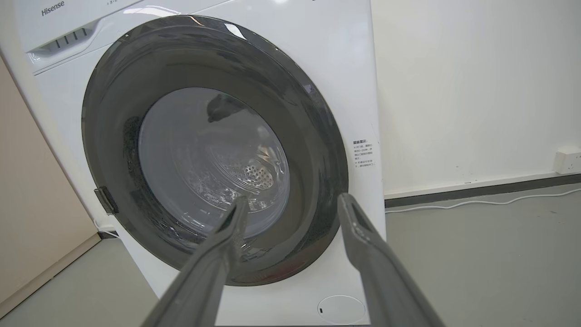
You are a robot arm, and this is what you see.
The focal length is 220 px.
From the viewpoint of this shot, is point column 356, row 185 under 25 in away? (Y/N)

Y

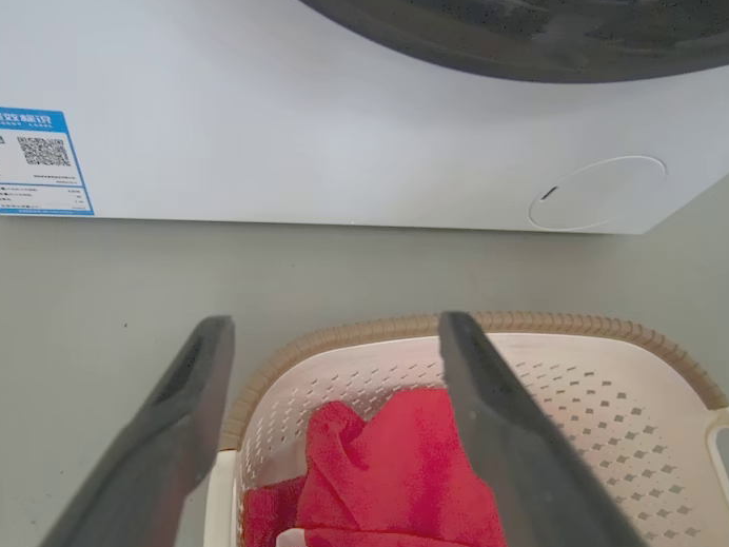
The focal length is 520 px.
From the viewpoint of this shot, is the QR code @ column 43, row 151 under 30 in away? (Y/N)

Y

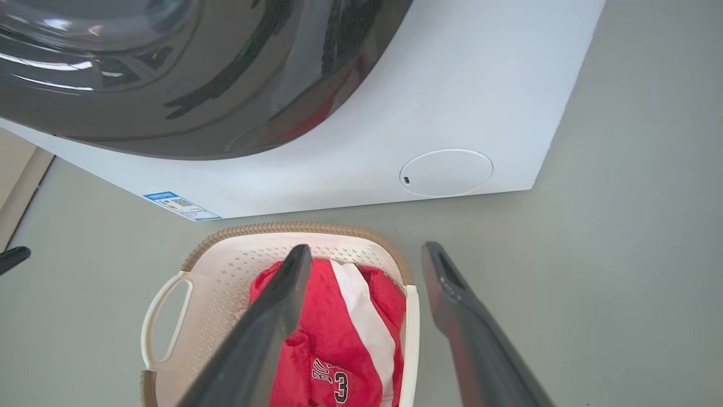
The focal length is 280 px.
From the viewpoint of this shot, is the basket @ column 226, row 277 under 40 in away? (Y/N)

Y

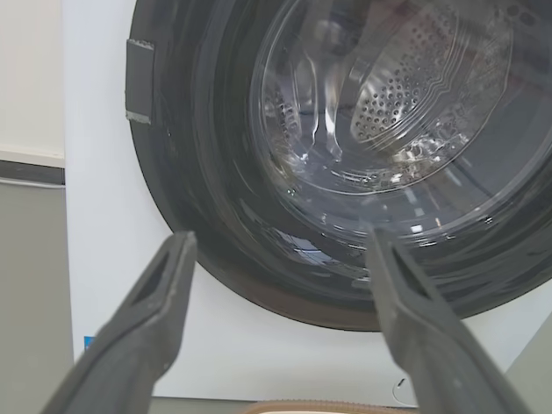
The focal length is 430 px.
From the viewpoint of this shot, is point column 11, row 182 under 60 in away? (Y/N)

Y

